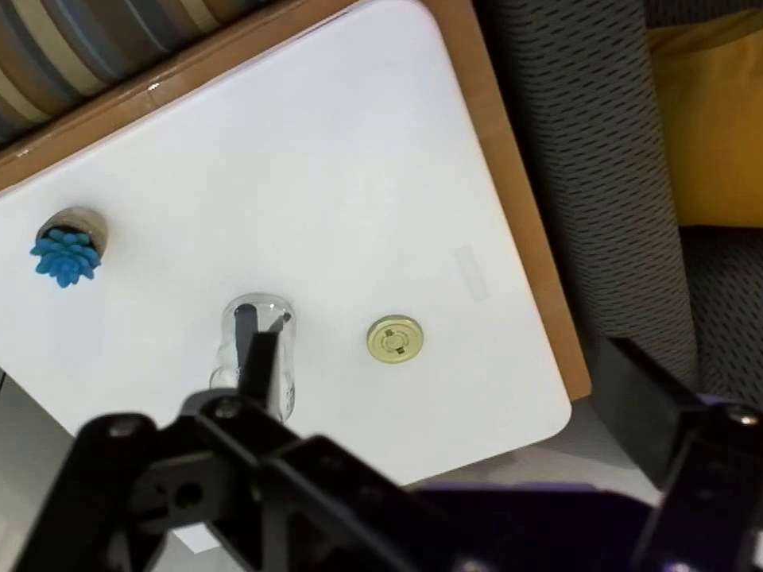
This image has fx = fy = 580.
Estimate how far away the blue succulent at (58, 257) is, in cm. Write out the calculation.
True span ≈ 5.1 cm
Endpoints: (37, 265), (93, 247)
Apparent span = √((93 − 37)² + (265 − 247)²) = 59 px
Depth = focal length × true span / apparent span = 580 × 5.1 / 59 = 50.1 cm
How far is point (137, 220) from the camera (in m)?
0.60
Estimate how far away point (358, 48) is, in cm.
51.9
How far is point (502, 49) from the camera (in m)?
0.63
